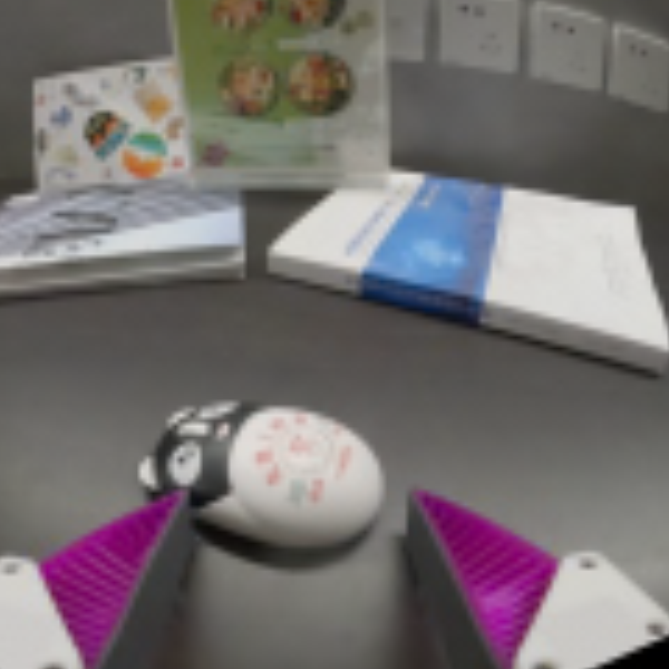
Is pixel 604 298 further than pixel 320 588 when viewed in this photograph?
Yes

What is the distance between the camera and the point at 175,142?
51.0 cm

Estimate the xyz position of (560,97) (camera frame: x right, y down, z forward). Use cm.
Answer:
(25.8, -25.7, 45.4)

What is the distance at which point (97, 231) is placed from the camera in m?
0.40

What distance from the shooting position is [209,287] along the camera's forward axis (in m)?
0.35

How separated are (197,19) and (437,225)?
0.30 meters

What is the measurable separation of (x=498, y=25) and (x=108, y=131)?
45.9cm

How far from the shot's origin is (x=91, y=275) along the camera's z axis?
13.35 inches

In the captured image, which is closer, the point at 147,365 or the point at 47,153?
the point at 147,365

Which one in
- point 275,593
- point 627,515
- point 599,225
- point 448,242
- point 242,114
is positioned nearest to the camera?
point 275,593

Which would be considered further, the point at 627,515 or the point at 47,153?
the point at 47,153

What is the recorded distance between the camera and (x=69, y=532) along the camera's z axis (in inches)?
7.05

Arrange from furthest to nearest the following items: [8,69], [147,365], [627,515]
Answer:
[8,69], [147,365], [627,515]

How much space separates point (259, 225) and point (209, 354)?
0.19 meters

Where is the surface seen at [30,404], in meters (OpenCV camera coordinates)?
(-0.174, 0.043, 0.241)

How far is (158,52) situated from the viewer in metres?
0.48

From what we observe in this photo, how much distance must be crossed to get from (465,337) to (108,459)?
8.85 inches

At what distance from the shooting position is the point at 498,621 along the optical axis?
86 mm

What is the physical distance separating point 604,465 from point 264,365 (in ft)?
0.66

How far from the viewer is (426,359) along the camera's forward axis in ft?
0.95

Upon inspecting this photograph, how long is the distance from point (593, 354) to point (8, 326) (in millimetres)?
413

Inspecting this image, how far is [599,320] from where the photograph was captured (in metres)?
0.29

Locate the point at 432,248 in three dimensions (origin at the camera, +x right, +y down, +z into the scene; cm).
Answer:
(7.5, -6.5, 36.1)
